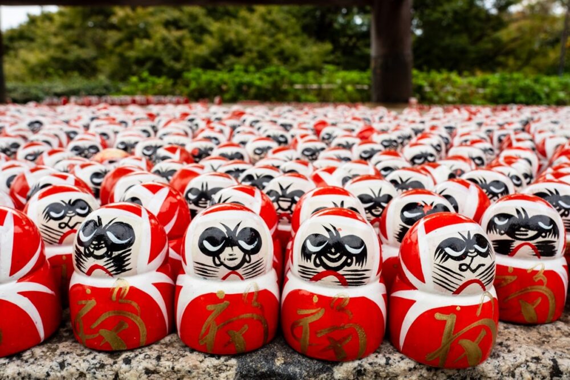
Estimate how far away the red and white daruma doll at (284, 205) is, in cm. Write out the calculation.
Opposite edges: (312, 180), (281, 242)
True size ≈ 4.0 cm
Apparent size = √((312 - 281)² + (242 - 180)²) = 69 px
Focal length ≈ 510 px
Distance = focal length · true size / apparent size = 510 · 4.0 / 69 = 29.6 cm
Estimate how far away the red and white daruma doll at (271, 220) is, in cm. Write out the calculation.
Opposite edges: (213, 194), (282, 273)
True size ≈ 5.5 cm
Apparent size = √((282 - 213)² + (273 - 194)²) = 105 px
Distance = focal length · true size / apparent size = 510 · 5.5 / 105 = 26.7 cm
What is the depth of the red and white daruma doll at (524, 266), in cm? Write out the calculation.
Opposite edges: (516, 194), (543, 323)
True size ≈ 6.2 cm
Apparent size = √((543 - 516)² + (323 - 194)²) = 132 px
Distance = focal length · true size / apparent size = 510 · 6.2 / 132 = 24.0 cm
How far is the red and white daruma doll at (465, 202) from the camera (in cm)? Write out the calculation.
Opposite edges: (434, 186), (482, 215)
True size ≈ 3.1 cm
Apparent size = √((482 - 434)² + (215 - 186)²) = 56 px
Distance = focal length · true size / apparent size = 510 · 3.1 / 56 = 28.2 cm
